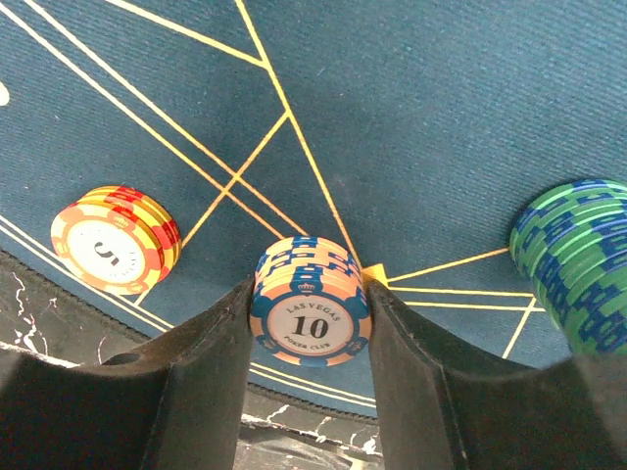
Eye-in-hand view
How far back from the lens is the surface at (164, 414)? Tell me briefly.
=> The surface at (164, 414) sits about 6.3 centimeters away.
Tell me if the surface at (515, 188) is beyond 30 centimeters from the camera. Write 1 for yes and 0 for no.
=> 0
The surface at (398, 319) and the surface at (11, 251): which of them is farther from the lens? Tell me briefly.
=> The surface at (11, 251) sits farther back.
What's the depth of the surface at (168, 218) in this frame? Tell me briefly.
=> 13.6 centimeters.
